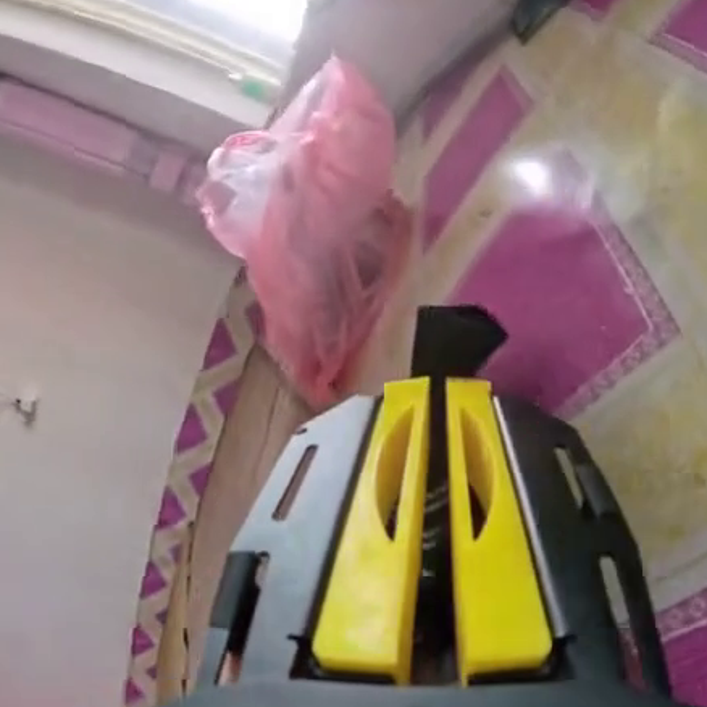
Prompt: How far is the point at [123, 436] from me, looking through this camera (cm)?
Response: The camera is 203.3 centimetres from the point at [123, 436].

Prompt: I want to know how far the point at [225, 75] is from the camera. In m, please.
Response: The camera is 1.347 metres from the point at [225, 75].

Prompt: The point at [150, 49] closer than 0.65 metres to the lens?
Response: No

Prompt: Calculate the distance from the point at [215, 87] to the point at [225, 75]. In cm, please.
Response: Around 5.2 centimetres.

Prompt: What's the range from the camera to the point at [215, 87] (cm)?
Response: 135.8 centimetres from the camera.

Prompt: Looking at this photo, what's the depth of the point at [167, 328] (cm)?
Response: About 205.8 centimetres.

